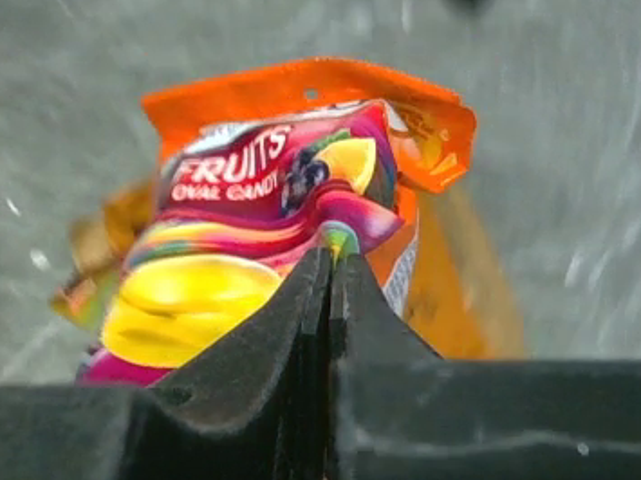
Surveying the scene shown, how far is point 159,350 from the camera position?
0.157m

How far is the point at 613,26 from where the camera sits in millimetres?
512

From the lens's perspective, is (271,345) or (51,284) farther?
(51,284)

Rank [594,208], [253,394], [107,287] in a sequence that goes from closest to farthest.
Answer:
[253,394]
[107,287]
[594,208]

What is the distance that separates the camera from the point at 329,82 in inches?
7.93

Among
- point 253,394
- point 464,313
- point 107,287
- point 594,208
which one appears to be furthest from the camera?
point 594,208

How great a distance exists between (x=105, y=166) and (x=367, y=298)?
300 millimetres

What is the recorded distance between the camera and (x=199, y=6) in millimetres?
427

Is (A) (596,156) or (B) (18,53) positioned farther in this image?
(A) (596,156)

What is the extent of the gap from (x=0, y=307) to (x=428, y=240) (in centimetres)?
22.0

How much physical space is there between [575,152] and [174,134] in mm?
321

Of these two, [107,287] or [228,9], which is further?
[228,9]

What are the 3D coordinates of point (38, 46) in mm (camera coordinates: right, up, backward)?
(-156, 108, -394)

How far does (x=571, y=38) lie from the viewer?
497mm

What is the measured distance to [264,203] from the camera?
0.561ft

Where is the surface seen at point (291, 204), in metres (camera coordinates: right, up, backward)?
(-0.007, 0.008, -0.165)

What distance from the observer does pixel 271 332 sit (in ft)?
0.325

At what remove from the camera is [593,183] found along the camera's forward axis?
46.2 cm

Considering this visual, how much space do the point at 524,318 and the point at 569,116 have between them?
152mm

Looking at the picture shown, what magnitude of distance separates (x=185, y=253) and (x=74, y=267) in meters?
0.211

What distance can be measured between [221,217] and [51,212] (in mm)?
226

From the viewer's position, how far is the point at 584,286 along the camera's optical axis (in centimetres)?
43.6

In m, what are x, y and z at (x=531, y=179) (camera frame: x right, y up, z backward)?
(0.137, 0.039, -0.450)
